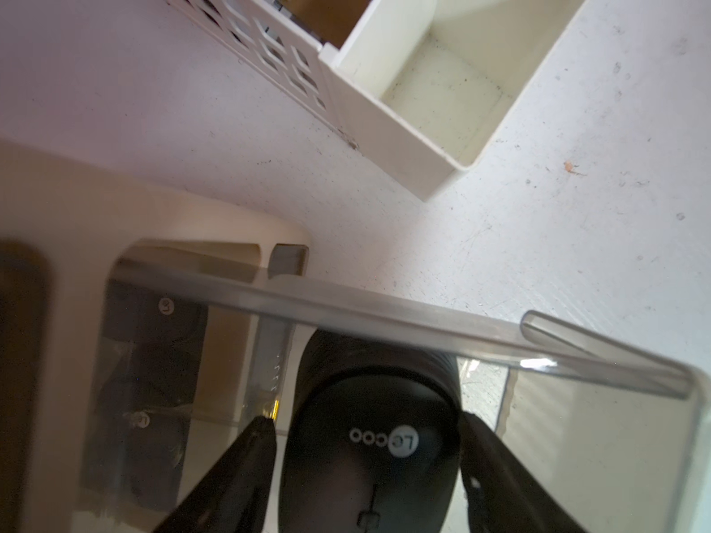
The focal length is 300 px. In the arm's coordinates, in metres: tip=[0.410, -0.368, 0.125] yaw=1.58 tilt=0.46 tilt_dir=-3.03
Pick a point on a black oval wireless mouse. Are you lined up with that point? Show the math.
Black oval wireless mouse: pixel (374, 465)
Where the gripper would land: (362, 434)
Offset right in the image ≈ 0.004 m
Offset up in the image ≈ -0.003 m
Image right, in the arm's axes = (cos(yaw), sin(yaw)) = (cos(1.58), sin(1.58)) = (-0.009, 1.000)
Image up, in the arm's axes = (-sin(yaw), cos(yaw)) = (-1.000, -0.009)
Move = offset right · image right + offset up · image up = 0.004 · (-0.009, 1.000) + (-0.003) · (-1.000, -0.009) = (0.003, 0.004) m
Target = tip + move = (0.410, -0.368) + (0.003, 0.004) = (0.413, -0.364) m
Distance to move = √(0.003² + 0.004²) = 0.005 m
Lined up (within 0.02 m)? 0.005 < 0.02, so yes
